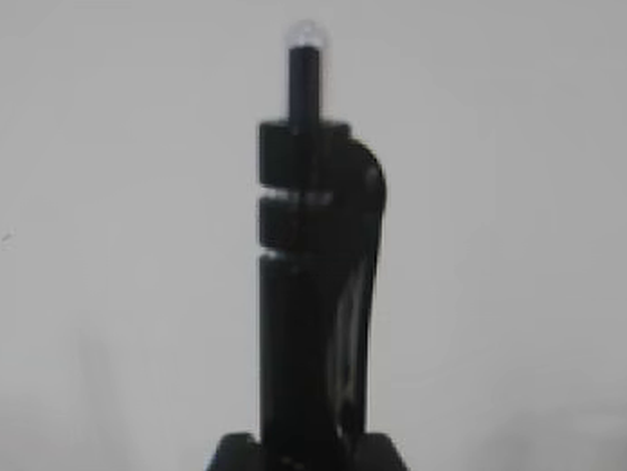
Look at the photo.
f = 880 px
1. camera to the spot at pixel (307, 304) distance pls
4.1 inches.
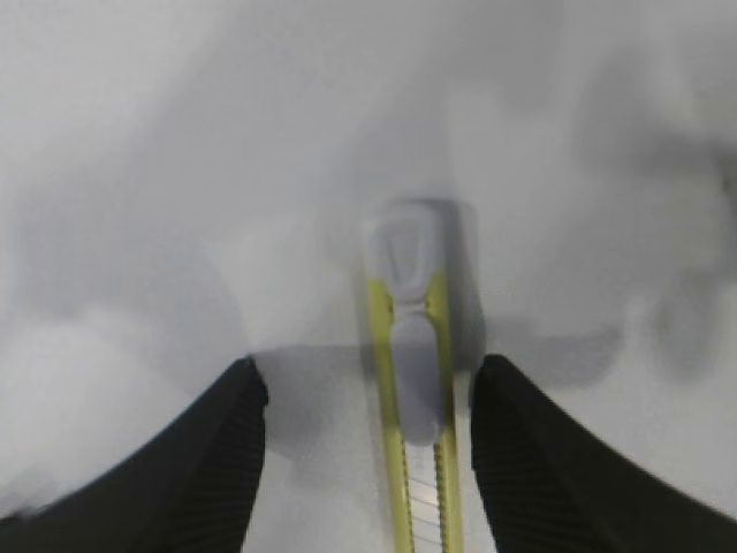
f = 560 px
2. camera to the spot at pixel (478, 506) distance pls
5.1 inches.
